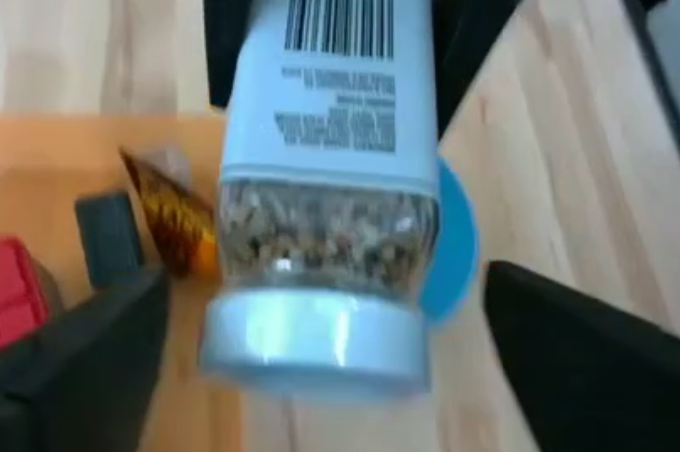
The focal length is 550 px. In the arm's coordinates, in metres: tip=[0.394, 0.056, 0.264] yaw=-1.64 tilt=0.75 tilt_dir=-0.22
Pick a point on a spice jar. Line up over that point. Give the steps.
Spice jar: at (328, 199)
Spot straight below the gripper: (328, 284)
Error right in the image ~ -0.003 m
Error up in the image ~ 0.013 m
Image right, in the arm's axes = (cos(yaw), sin(yaw)) = (cos(-1.64), sin(-1.64)) = (-0.069, -0.998)
Image up, in the arm's axes = (-sin(yaw), cos(yaw)) = (0.998, -0.069)
Move = error right * image right + error up * image up = -0.003 * (-0.069, -0.998) + 0.013 * (0.998, -0.069) = (0.013, 0.002) m
Goal = tip + move = (0.394, 0.056) + (0.013, 0.002) = (0.407, 0.058) m
Length of the move = sqrt(0.013**2 + 0.002**2) = 0.013 m
Lined up already (within 0.02 m)? 0.013 < 0.02, so yes
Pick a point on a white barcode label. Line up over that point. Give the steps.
White barcode label: at (338, 24)
Spot straight below the gripper: (328, 284)
Error right in the image ~ 0.001 m
Error up in the image ~ 0.055 m
Image right, in the arm's axes = (cos(yaw), sin(yaw)) = (cos(-1.64), sin(-1.64)) = (-0.069, -0.998)
Image up, in the arm's axes = (-sin(yaw), cos(yaw)) = (0.998, -0.069)
Move = error right * image right + error up * image up = 0.001 * (-0.069, -0.998) + 0.055 * (0.998, -0.069) = (0.055, -0.005) m
Goal = tip + move = (0.394, 0.056) + (0.055, -0.005) = (0.449, 0.051) m
Length of the move = sqrt(0.055**2 + (-0.005)**2) = 0.055 m
Lined up already (within 0.02 m)? 0.055 >= 0.02, so no
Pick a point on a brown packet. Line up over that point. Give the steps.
Brown packet: at (178, 211)
Spot straight below the gripper: (328, 284)
Error right in the image ~ -0.044 m
Error up in the image ~ 0.089 m
Image right, in the arm's axes = (cos(yaw), sin(yaw)) = (cos(-1.64), sin(-1.64)) = (-0.069, -0.998)
Image up, in the arm's axes = (-sin(yaw), cos(yaw)) = (0.998, -0.069)
Move = error right * image right + error up * image up = -0.044 * (-0.069, -0.998) + 0.089 * (0.998, -0.069) = (0.092, 0.038) m
Goal = tip + move = (0.394, 0.056) + (0.092, 0.038) = (0.486, 0.094) m
Length of the move = sqrt(0.092**2 + 0.038**2) = 0.100 m
Lined up already (within 0.02 m)? 0.100 >= 0.02, so no
